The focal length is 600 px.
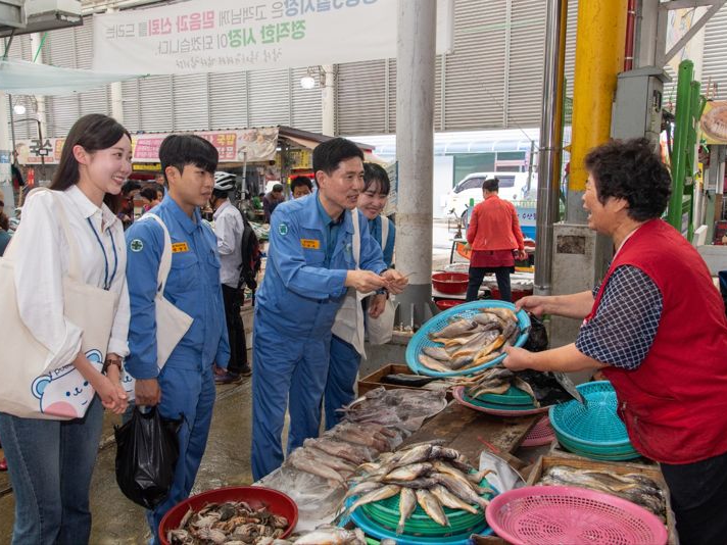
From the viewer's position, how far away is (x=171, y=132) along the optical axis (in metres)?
19.6

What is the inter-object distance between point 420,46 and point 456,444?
4101 millimetres

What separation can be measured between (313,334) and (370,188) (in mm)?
1396

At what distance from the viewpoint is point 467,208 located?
1958cm

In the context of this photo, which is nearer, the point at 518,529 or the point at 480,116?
the point at 518,529

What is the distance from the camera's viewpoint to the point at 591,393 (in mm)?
3590

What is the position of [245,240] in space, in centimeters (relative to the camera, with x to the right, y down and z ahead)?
(-126, -34, 638)

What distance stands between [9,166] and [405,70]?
10052 mm

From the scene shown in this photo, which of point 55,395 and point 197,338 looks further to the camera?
point 197,338

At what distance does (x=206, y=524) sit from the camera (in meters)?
2.48

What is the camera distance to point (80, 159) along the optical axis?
2435 mm

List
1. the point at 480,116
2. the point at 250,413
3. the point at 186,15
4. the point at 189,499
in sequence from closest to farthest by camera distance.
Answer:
the point at 189,499 < the point at 250,413 < the point at 186,15 < the point at 480,116

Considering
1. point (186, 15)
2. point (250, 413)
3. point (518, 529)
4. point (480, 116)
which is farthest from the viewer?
point (480, 116)

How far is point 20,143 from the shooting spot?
19.5 meters

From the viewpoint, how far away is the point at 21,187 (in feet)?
43.6

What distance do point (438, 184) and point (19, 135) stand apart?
62.6ft

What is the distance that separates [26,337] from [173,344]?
82cm

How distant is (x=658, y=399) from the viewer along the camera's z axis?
2.22 metres

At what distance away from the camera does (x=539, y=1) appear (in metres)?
17.3

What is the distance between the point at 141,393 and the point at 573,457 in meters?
2.05

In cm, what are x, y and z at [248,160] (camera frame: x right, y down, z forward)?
(-265, -258, 1381)

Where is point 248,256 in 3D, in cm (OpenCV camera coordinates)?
(-123, -17, 642)

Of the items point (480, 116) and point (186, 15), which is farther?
point (480, 116)
